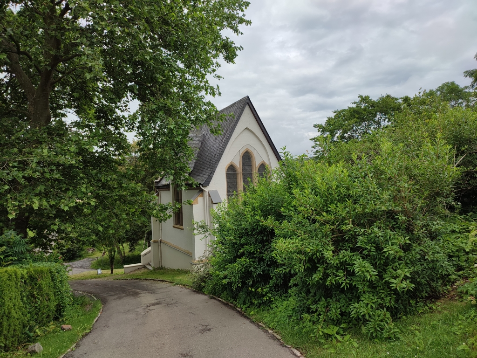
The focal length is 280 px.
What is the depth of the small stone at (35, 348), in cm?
564.5
